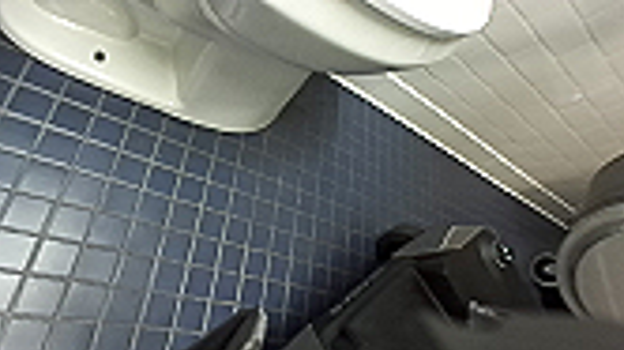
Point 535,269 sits 1.399 m from the camera.
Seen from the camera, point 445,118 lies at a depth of 1.092 m.
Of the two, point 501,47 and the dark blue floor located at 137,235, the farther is point 501,47.
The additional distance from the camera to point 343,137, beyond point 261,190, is 0.213 m.
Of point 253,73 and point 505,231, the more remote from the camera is point 505,231.
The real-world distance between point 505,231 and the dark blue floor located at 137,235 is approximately 1.365 m.
